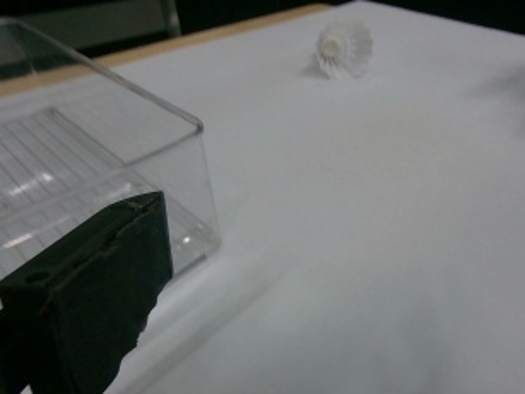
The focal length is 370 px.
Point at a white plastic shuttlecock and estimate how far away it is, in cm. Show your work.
Pixel: (344, 40)
Opposite edges: (344, 21), (344, 76)
Apparent size = 76 - 21 = 55 px
True size ~ 5.7 cm
Depth = focal length * true size / apparent size = 370 * 5.7 / 55 = 38.3 cm
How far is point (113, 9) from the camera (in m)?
1.319
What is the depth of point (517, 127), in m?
0.343
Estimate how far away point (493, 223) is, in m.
0.242
